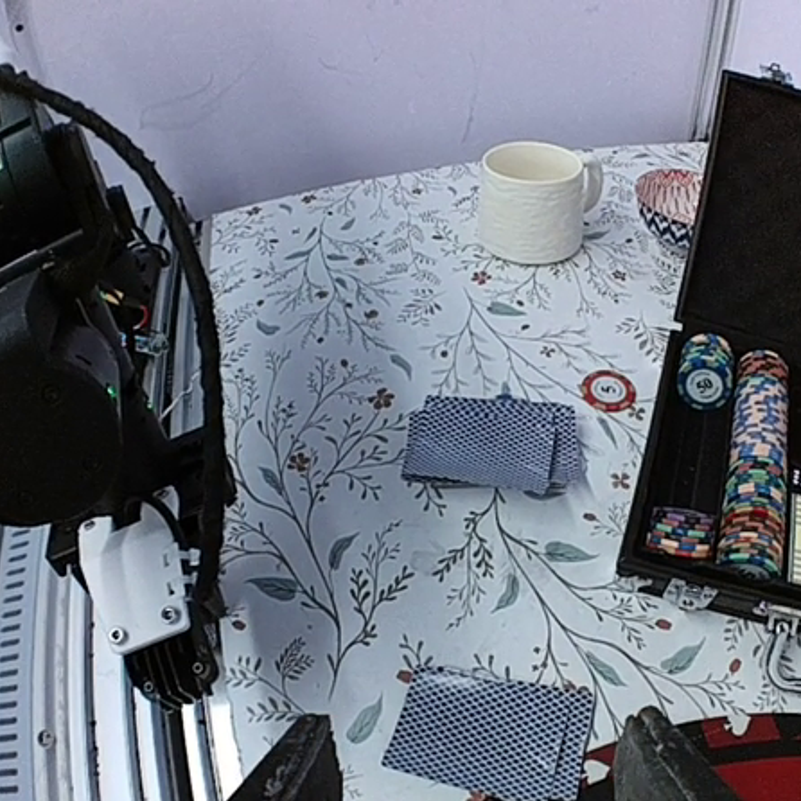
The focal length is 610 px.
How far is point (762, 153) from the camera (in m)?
0.40
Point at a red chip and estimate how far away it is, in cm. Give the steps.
Pixel: (607, 390)
Endpoints: (582, 391), (634, 391)
Apparent span = 634 - 582 = 52 px
Real span ≈ 3.9 cm
Depth = focal length × real span / apparent span = 610 × 3.9 / 52 = 45.8 cm
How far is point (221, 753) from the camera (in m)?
0.28
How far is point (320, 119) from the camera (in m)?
0.66
